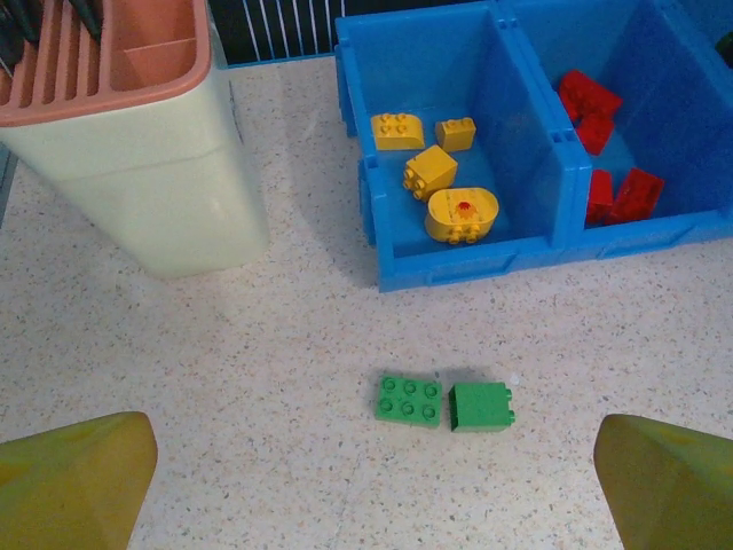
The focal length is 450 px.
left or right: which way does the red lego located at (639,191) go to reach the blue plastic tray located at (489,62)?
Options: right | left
left

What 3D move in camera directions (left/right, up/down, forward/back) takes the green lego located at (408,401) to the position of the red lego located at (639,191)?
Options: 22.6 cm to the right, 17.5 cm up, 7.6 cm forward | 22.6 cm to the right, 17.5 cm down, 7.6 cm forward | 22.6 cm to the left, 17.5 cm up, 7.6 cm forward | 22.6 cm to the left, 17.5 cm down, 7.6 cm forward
22.6 cm to the right, 17.5 cm up, 7.6 cm forward

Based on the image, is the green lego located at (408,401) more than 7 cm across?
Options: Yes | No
No

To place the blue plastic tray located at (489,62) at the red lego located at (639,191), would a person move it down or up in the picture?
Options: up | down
down

